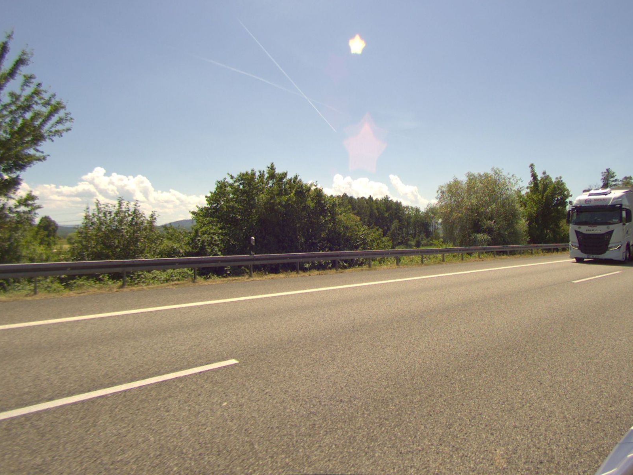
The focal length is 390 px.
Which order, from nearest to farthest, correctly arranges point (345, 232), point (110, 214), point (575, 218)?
point (110, 214), point (345, 232), point (575, 218)

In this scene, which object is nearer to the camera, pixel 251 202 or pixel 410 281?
pixel 410 281

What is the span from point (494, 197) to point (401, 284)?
24112mm

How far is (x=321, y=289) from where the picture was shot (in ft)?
33.4

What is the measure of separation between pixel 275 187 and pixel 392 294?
8835 mm

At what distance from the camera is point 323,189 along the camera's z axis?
20102 mm

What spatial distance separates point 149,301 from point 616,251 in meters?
22.4

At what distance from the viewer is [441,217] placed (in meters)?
32.8

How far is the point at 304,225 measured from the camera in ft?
60.8

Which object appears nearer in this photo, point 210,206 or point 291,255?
point 291,255

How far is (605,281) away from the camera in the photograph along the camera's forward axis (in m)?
11.9

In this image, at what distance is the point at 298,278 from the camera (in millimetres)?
12592

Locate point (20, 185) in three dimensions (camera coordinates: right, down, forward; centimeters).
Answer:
(-948, -161, 1287)

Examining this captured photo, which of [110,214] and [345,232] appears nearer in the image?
[110,214]

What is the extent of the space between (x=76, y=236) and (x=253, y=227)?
638 cm

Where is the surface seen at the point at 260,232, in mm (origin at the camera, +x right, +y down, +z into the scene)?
(-2343, -217, 16679)

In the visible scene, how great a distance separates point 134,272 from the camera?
525 inches

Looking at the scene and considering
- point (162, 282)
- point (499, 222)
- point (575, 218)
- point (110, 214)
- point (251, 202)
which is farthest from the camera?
point (499, 222)

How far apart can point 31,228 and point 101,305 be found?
23.2ft

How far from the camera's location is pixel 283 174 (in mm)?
17106

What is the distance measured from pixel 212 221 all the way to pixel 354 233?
7.06 m

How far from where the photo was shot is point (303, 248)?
1759 cm

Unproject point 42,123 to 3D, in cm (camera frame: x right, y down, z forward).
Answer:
(-814, -326, 1193)
